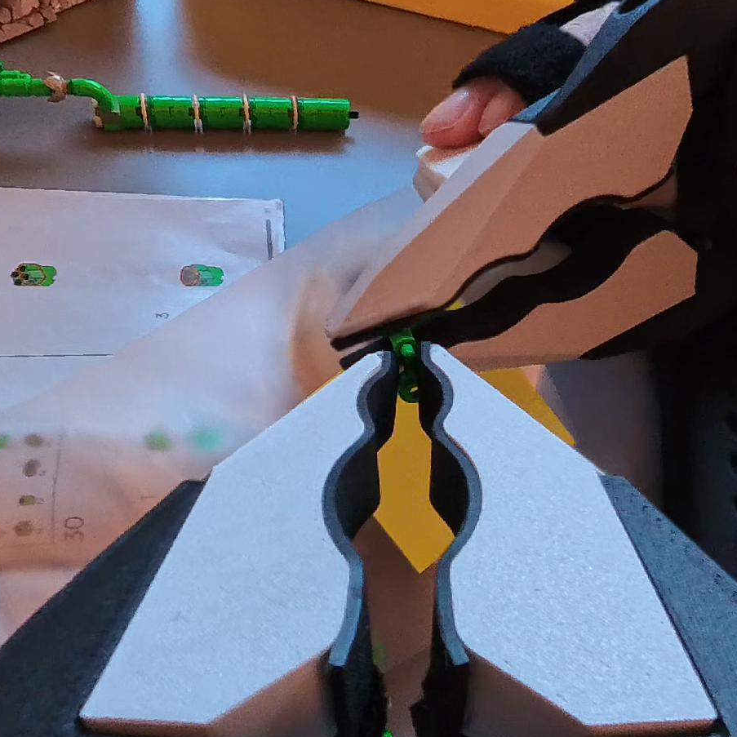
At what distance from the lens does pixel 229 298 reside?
298mm

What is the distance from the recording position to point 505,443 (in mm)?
101

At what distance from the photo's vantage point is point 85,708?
0.215ft

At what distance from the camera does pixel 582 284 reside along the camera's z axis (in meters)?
0.170

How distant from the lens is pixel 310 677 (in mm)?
67

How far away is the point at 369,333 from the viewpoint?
0.154 m

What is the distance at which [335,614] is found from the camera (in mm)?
74

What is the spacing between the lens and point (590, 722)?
0.060 metres
